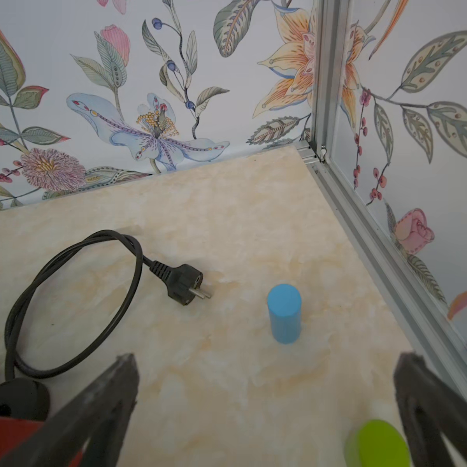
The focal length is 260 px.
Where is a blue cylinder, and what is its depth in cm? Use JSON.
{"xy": [283, 300], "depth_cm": 22.5}
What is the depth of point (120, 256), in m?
0.341
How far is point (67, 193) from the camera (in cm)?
46.6
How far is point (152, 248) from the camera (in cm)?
34.6
